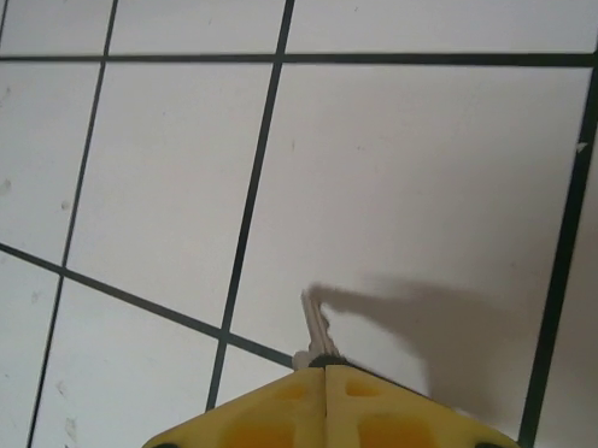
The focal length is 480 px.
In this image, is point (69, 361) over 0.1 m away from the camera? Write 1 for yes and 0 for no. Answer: 1
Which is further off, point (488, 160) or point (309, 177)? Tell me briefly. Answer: Of point (488, 160) and point (309, 177), the one farther from the camera is point (309, 177).
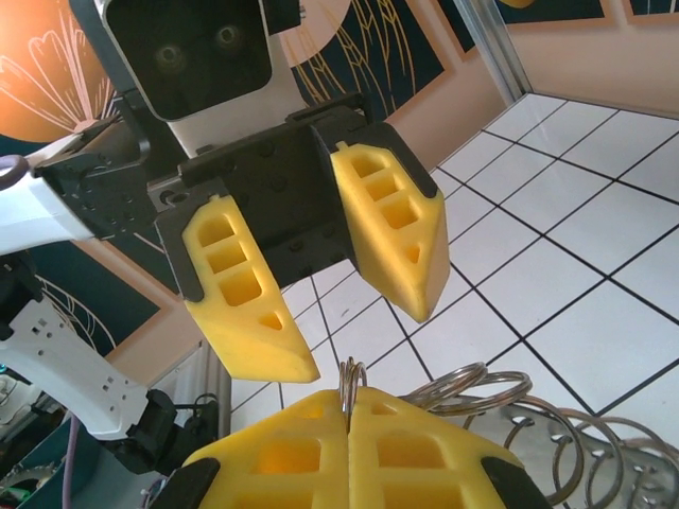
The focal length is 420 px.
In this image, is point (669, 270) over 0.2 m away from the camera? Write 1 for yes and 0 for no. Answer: 1
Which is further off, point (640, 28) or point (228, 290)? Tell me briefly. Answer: Of point (640, 28) and point (228, 290), the one farther from the camera is point (640, 28).
